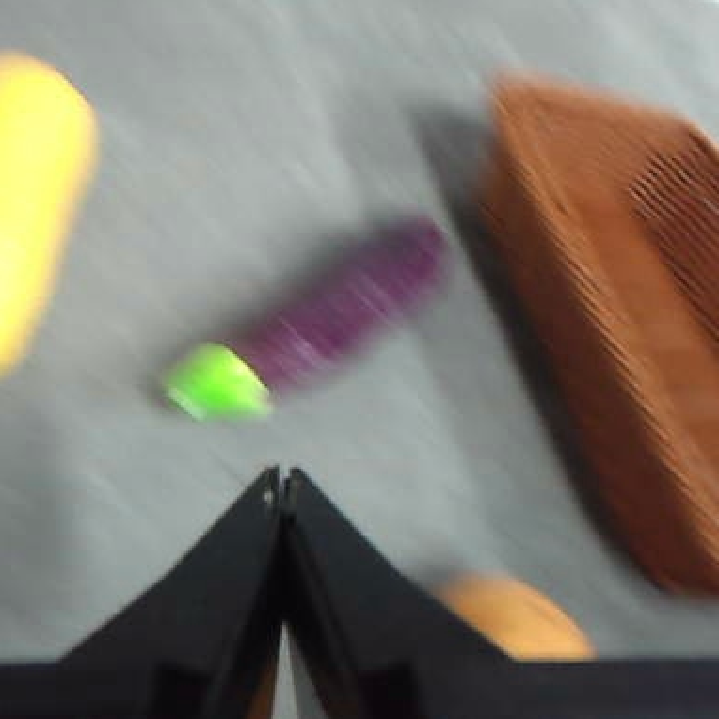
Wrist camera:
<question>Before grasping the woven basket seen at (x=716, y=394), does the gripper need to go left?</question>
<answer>No</answer>
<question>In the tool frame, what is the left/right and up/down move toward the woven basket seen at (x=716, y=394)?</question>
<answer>Right by 0.240 metres and down by 0.130 metres</answer>
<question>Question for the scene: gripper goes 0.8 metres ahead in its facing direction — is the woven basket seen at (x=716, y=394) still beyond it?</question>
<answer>No</answer>
